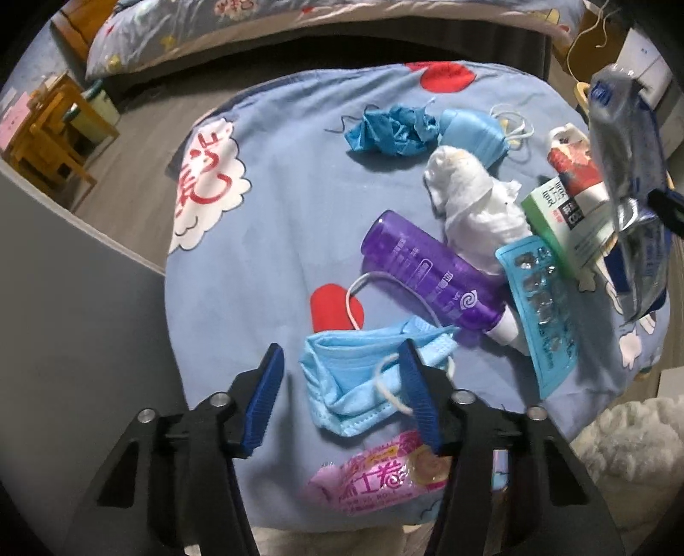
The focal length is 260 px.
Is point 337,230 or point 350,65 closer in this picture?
point 337,230

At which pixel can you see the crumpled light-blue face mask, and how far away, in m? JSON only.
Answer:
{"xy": [364, 377], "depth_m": 0.115}

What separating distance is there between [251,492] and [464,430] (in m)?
0.150

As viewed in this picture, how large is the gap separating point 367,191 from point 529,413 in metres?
0.170

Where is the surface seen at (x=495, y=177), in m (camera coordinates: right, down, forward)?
(0.130, -0.089, 0.183)

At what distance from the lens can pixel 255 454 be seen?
133 millimetres

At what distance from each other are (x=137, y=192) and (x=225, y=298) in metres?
0.683

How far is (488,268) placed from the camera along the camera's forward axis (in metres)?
0.145

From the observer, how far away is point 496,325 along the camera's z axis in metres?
0.131

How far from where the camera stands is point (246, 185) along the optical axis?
0.190 m

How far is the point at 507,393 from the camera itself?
13.4 cm

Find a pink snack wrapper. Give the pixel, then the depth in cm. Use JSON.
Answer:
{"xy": [381, 479], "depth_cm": 10.6}

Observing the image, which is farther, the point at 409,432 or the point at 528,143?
the point at 528,143

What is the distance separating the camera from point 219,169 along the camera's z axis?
0.191m

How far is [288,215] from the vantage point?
17.9cm

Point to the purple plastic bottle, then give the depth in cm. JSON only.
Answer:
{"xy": [432, 273], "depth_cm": 13.6}

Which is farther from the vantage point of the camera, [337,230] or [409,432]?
[337,230]

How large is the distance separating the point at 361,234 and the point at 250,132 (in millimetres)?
143

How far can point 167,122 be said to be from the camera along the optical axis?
0.632 m

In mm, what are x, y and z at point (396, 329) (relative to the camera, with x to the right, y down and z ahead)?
(28, 24, 131)
